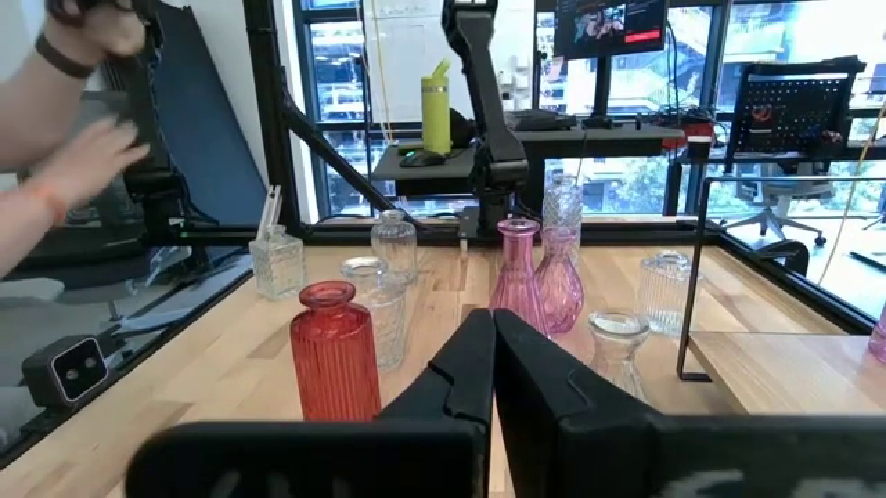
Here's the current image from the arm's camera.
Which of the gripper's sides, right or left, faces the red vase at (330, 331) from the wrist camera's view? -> Left.
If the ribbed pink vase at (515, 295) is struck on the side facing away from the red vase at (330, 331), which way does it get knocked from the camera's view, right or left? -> Left.
